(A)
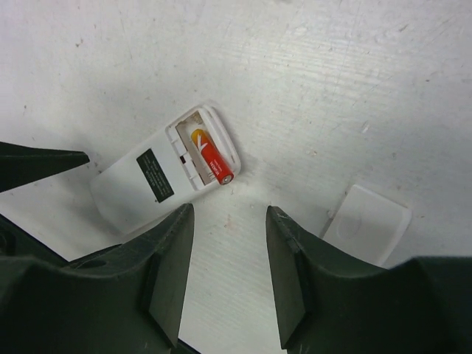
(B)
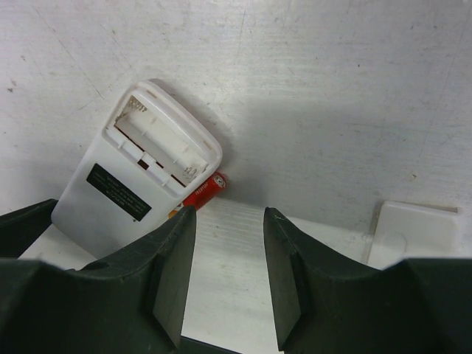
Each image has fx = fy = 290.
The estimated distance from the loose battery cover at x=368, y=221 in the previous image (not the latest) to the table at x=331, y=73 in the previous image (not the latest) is 8.7 centimeters.
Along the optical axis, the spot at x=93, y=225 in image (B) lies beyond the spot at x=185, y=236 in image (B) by 6.2 centimeters.
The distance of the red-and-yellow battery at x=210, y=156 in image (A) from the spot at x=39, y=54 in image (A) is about 20.7 centimeters.
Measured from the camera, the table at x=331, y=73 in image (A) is 16.2 centimeters away.
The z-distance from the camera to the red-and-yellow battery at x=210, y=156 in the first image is 18.4 centimeters.
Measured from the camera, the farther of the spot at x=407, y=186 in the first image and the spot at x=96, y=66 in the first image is the spot at x=96, y=66 in the first image.
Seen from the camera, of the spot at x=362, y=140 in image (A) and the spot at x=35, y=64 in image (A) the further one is the spot at x=35, y=64 in image (A).
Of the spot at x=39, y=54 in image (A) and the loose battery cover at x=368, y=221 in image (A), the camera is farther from the spot at x=39, y=54 in image (A).
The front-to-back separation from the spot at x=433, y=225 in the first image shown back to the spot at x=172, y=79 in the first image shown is 5.3 centimeters.
